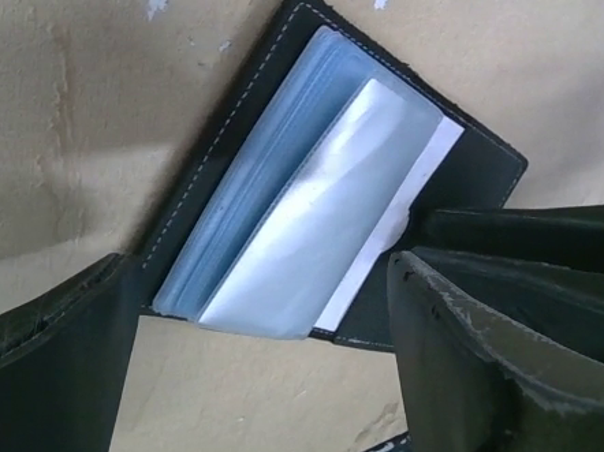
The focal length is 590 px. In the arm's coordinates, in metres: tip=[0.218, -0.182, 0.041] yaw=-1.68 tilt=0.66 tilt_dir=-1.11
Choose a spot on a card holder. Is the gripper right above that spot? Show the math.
Card holder: at (470, 182)
Going straight down, the gripper lands at: (216, 218)
Error right in the image ≈ 0.113 m
Error up in the image ≈ -0.025 m (measured in the arm's xy plane; from this camera angle, the point appears above the landing spot)
Image right, in the arm's axes = (cos(yaw), sin(yaw)) = (cos(-1.68), sin(-1.68)) = (-0.109, -0.994)
Image up, in the arm's axes = (-sin(yaw), cos(yaw)) = (0.994, -0.109)
Move = error right × image right + error up × image up = 0.113 × (-0.109, -0.994) + (-0.025) × (0.994, -0.109) = (-0.037, -0.110) m
Target = tip + move = (0.218, -0.182) + (-0.037, -0.110) = (0.181, -0.292) m
Length of the move = √((-0.037)² + (-0.110)²) = 0.116 m
Lined up (within 0.02 m)? 0.116 ≥ 0.02, so no
